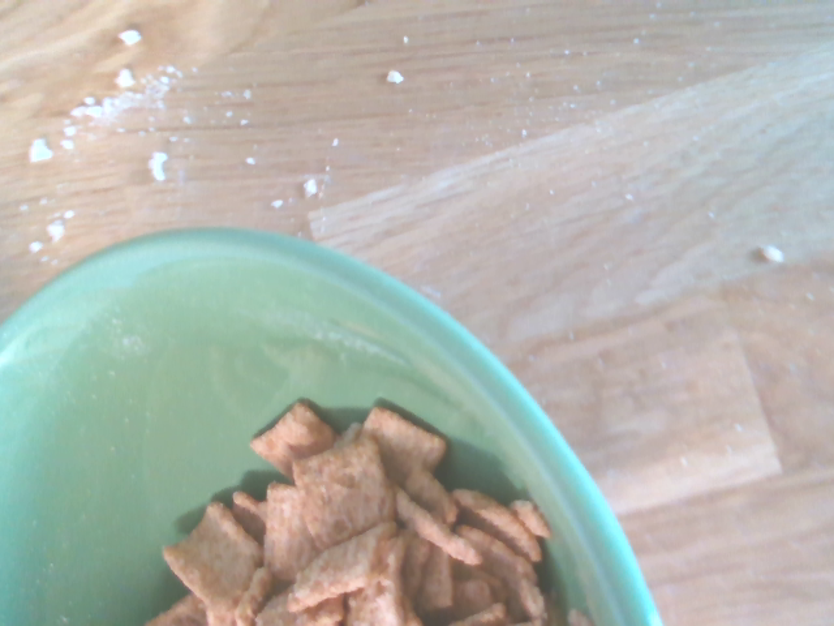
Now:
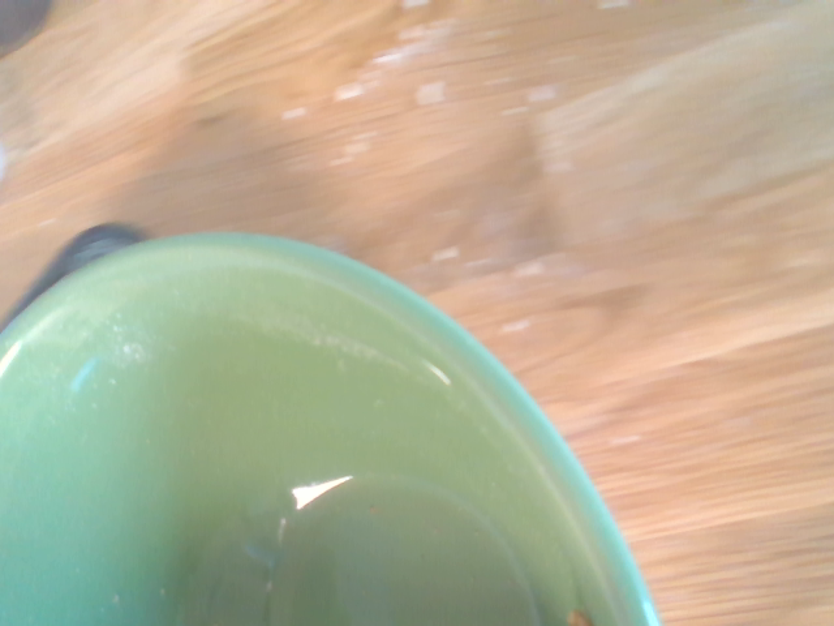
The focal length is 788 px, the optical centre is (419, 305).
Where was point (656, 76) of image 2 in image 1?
[449, 180]
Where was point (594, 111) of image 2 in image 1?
[376, 215]
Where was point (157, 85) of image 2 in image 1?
out of view
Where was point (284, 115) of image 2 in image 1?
out of view
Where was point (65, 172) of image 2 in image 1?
out of view
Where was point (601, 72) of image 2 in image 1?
[384, 166]
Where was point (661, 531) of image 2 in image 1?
out of view
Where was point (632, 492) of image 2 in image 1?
out of view
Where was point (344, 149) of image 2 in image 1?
[40, 229]
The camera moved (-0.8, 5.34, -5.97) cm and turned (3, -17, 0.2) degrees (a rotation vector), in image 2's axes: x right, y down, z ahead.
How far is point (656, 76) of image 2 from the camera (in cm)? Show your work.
Match in image 1: (449, 180)
Lens distortion: small
Corrected for the turn = (449, 180) rotated by (-3, 17, -0.2) degrees = (692, 216)
Parallax in y = 216 − 76 = 140 px
Pixels from centre = 216 − 305 = -89 px
Depth = (focal length × move down − pixels from centre × move ahead) / parallax = (788 × 5.34 − (-89) × (-5.97)) / 140 = (4207.92 − 531.33) / 140 = 3676.59 / 140 = 26.3 cm
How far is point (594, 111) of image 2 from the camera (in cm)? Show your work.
Match in image 1: (376, 215)
Lens distortion: small
Corrected for the turn = (376, 215) rotated by (-3, 17, -0.2) degrees = (613, 255)
Parallax in y = 255 − 111 = 144 px
Pixels from centre = 255 − 305 = -50 px
Depth = (focal length × move down − pixels from centre × move ahead) / parallax = (788 × 5.34 − (-50) × (-5.97)) / 144 = (4207.92 − 298.5) / 144 = 3909.42 / 144 = 27.1 cm
